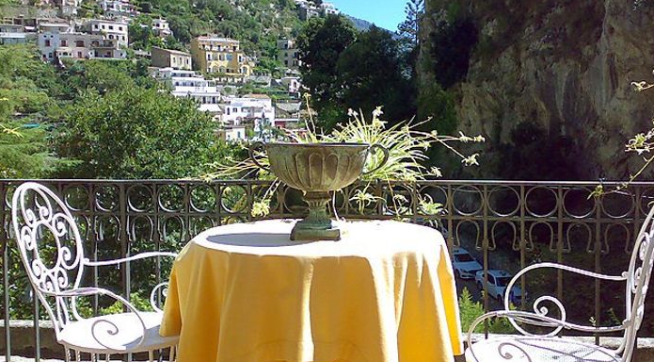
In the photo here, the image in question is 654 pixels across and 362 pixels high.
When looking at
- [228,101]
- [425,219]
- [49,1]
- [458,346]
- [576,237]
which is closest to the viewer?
[458,346]

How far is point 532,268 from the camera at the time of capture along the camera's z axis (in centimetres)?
208

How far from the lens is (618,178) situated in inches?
528

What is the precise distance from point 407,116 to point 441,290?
65.9 ft

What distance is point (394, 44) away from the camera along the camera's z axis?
23221mm

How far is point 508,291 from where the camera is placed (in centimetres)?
215

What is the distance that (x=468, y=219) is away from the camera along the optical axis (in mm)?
2594

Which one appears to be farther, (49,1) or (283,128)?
(49,1)

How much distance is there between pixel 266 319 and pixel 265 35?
211 feet

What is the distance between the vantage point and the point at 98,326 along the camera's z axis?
7.04 feet

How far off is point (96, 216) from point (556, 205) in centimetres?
194

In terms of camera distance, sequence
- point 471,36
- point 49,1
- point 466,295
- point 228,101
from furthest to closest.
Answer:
point 49,1 → point 228,101 → point 471,36 → point 466,295

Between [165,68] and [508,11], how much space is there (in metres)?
39.4

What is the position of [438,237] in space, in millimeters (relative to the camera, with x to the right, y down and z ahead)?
(347, 174, 1960)

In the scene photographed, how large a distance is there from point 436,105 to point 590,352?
18.1 metres

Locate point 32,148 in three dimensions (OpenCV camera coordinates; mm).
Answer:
(-7474, -825, 15981)

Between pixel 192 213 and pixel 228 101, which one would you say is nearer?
pixel 192 213

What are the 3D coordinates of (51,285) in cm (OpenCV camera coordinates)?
(-100, 38, 229)

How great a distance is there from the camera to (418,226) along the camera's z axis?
2.10 m

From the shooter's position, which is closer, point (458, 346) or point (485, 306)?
point (458, 346)

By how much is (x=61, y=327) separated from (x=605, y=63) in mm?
13404

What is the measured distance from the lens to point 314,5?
245 ft

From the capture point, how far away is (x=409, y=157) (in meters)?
2.66
